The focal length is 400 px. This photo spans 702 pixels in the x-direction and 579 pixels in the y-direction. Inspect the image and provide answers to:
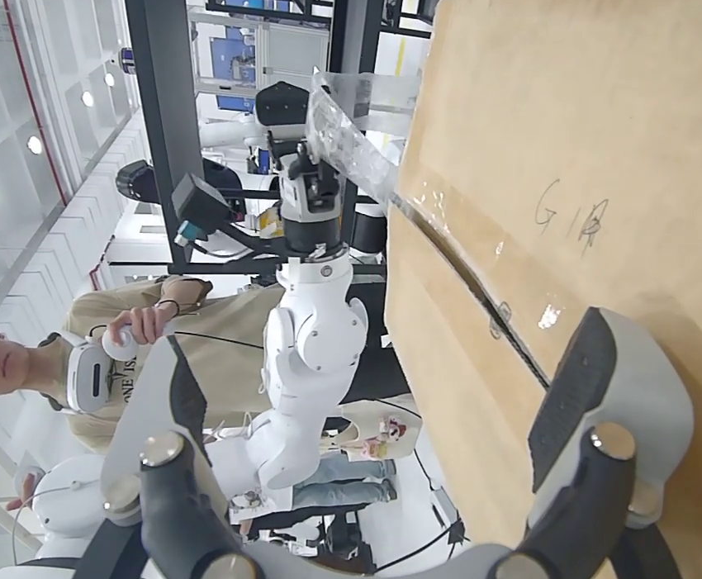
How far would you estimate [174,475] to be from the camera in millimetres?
77

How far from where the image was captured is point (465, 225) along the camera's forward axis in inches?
7.48

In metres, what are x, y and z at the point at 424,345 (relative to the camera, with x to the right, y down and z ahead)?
(0.045, 0.037, 0.247)

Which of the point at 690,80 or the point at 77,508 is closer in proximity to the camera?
the point at 690,80

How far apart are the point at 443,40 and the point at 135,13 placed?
54.6cm

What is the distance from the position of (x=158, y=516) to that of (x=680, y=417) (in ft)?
0.32

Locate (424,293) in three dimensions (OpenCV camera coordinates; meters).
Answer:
(0.044, 0.005, 0.242)

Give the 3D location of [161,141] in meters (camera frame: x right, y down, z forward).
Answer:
(-0.302, -0.231, 0.665)

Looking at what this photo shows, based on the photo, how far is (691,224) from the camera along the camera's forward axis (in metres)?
0.08

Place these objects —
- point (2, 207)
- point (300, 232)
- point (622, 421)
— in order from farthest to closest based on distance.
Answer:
1. point (2, 207)
2. point (300, 232)
3. point (622, 421)

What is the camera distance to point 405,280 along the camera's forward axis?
27.4cm

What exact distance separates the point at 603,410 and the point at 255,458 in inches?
21.45

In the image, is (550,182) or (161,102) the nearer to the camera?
(550,182)

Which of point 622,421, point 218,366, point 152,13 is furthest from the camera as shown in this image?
point 218,366

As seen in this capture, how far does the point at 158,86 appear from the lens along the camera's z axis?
632mm

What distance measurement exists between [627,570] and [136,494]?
0.10m

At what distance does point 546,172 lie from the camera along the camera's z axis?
13.2cm

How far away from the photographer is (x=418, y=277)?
25.2 centimetres

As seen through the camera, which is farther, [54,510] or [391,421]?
[391,421]

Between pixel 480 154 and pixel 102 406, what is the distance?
990mm

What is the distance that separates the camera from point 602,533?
0.06 metres

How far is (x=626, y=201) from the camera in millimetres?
100

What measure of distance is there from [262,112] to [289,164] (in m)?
0.06
